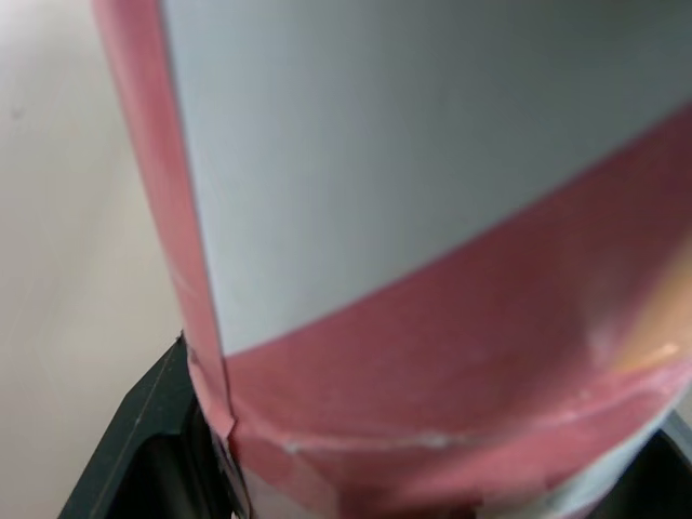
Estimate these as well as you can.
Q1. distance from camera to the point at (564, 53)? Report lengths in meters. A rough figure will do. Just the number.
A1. 0.05

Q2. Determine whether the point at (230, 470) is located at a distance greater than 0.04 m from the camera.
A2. yes

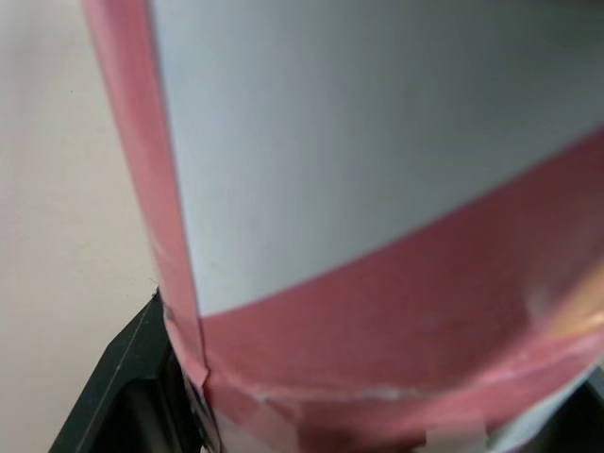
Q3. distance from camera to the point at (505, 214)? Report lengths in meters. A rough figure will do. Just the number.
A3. 0.11

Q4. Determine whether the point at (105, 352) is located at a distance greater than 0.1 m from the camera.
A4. no

